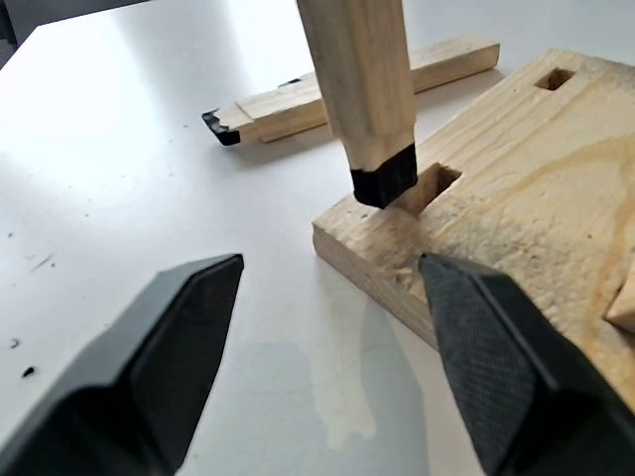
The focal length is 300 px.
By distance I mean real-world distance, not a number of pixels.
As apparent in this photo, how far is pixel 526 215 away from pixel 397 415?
9.0 cm

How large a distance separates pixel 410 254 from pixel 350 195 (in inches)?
1.60

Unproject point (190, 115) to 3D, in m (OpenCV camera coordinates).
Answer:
(-0.107, -0.113, 0.247)

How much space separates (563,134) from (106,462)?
0.680 ft

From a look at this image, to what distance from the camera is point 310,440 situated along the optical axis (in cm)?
9.7

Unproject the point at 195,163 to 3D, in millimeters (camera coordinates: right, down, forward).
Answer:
(-84, -61, 203)

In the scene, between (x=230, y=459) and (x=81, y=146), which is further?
(x=81, y=146)

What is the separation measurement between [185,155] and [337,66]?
15.5 cm

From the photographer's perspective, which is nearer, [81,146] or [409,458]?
[409,458]

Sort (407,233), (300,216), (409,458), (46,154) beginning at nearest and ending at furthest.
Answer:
(409,458)
(407,233)
(300,216)
(46,154)

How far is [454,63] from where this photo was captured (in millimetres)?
237

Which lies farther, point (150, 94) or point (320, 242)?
point (150, 94)

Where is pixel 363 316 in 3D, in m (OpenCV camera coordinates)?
(0.017, 0.026, 0.123)

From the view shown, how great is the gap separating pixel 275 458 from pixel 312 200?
0.397ft

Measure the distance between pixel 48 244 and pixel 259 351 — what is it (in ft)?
0.46

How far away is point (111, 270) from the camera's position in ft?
0.49

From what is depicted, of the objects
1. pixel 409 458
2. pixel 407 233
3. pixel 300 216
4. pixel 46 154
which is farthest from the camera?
pixel 46 154

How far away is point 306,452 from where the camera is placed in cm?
9.5

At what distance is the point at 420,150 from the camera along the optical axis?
15.3 centimetres

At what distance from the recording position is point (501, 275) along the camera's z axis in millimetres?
72

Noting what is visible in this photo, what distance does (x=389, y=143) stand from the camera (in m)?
0.11

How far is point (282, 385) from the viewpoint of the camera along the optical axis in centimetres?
10.9

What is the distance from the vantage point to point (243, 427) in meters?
0.10
